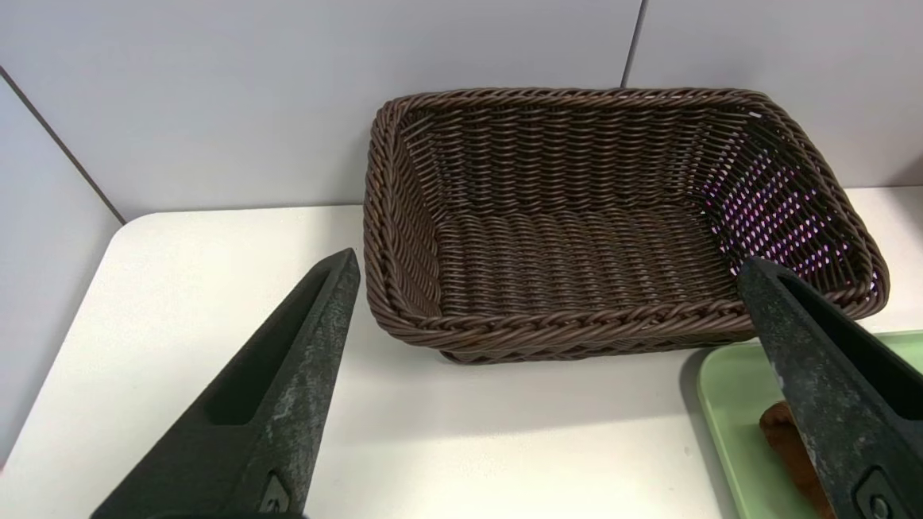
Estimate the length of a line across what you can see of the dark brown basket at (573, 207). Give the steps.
Actual span: about 29.6 cm
Edge pixels: (365, 230), (853, 211)
Span in pixels = sqrt((853 - 365)^2 + (230 - 211)^2) = 488 px
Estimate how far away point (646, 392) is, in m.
0.346
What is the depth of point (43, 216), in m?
0.341
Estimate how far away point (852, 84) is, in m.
0.389
